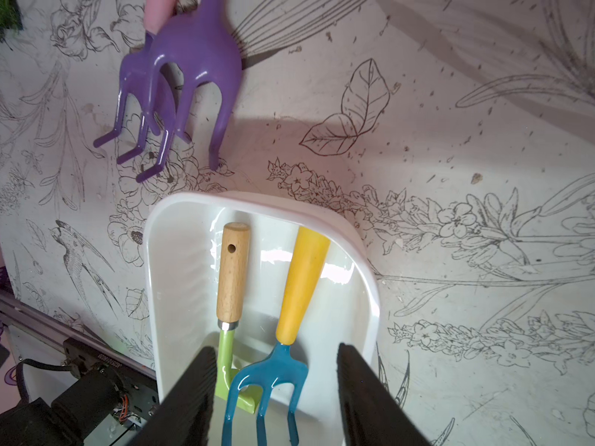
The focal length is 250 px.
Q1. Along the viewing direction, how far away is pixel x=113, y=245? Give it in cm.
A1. 28.7 cm

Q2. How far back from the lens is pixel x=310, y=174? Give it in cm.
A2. 19.2 cm

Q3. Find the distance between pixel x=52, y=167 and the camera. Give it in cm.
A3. 28.3 cm

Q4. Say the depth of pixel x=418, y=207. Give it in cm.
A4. 17.7 cm

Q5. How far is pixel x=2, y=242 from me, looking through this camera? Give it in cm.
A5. 37.3 cm

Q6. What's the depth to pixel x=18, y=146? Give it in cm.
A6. 29.3 cm

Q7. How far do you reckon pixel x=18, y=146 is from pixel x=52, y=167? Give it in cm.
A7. 6.7 cm

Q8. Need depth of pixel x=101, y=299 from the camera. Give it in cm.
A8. 32.7 cm

